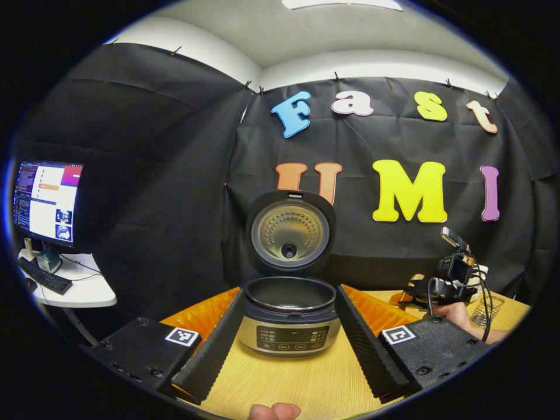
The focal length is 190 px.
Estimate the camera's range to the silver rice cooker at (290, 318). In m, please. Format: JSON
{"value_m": 0.246}
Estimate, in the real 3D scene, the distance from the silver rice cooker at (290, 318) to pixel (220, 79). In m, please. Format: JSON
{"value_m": 1.335}
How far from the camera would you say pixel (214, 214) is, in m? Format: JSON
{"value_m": 0.904}
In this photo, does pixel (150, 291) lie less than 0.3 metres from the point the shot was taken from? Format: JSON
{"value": false}
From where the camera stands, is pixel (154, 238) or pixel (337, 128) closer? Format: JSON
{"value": "pixel (154, 238)"}
